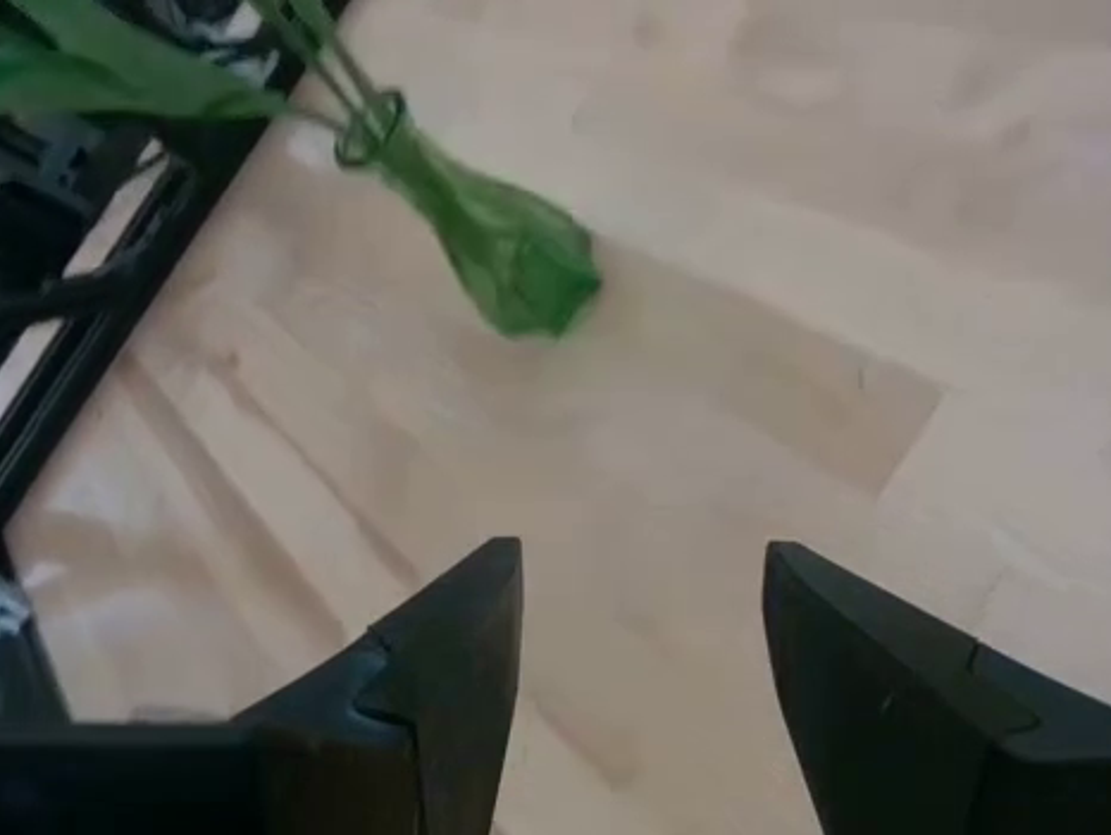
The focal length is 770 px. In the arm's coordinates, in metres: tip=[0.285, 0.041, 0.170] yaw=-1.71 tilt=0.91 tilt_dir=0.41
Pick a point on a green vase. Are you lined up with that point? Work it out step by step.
Green vase: at (516, 246)
Where the gripper would land if lowered straight down: (916, 663)
Error right in the image ≈ -0.127 m
Error up in the image ≈ 0.178 m
Image right, in the arm's axes = (cos(yaw), sin(yaw)) = (cos(-1.71), sin(-1.71)) = (-0.139, -0.990)
Image up, in the arm's axes = (-sin(yaw), cos(yaw)) = (0.990, -0.139)
Move = error right * image right + error up * image up = -0.127 * (-0.139, -0.990) + 0.178 * (0.990, -0.139) = (0.194, 0.101) m
New position = tip + move = (0.285, 0.041) + (0.194, 0.101) = (0.479, 0.142) m
Length of the move = sqrt(0.194^2 + 0.101^2) = 0.219 m
Lined up (within 0.02 m)? 0.219 >= 0.02, so no
